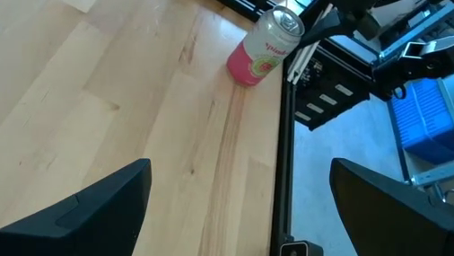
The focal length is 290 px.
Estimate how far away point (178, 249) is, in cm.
31.2
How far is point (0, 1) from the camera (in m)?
0.35
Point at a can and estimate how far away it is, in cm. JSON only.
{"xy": [273, 39], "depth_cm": 40.3}
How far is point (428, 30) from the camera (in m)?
2.28
